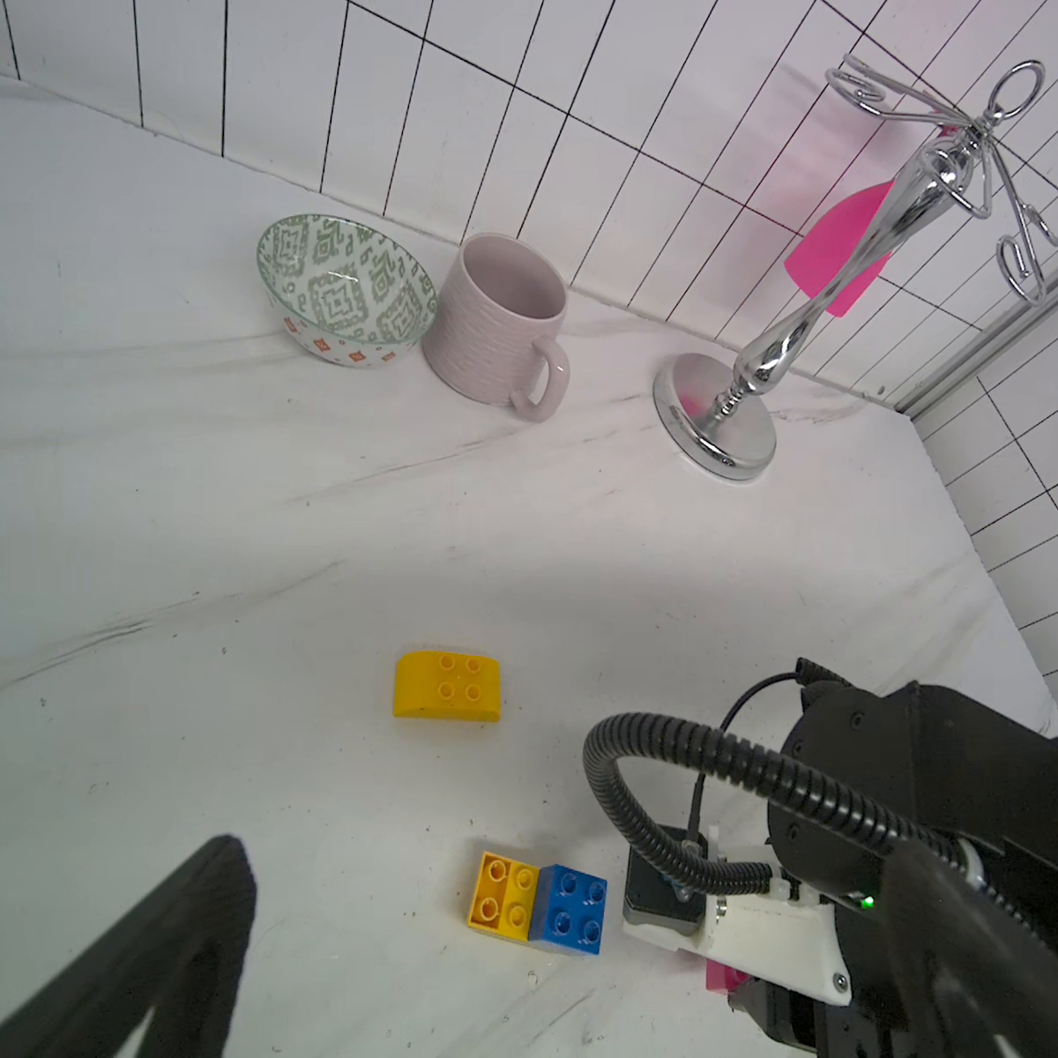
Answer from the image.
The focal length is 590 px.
Let me know the depth of the long yellow brick. A rough figure will do.

0.34 m

Tell me the distance from the viewpoint to the white marble-veined table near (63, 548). A rough figure will do.

0.29 m

Need the long yellow brick's length. A rough figure will do.

0.06 m

